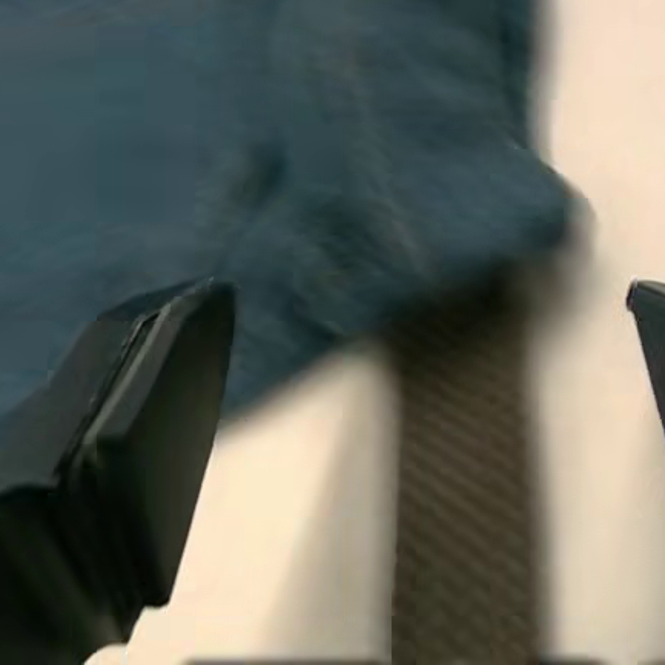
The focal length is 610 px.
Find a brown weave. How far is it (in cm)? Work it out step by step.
Pixel: (464, 553)
Edge pixels: (400, 478), (528, 477)
Size in the image = √((528 − 400)² + (478 − 477)²) = 128 px
Physical size ≈ 2.4 cm
Depth = focal length × physical size / size in the image = 610 × 2.4 / 128 = 11.4 cm
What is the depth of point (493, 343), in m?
0.12
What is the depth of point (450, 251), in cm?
11.4
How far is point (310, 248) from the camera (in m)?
0.12
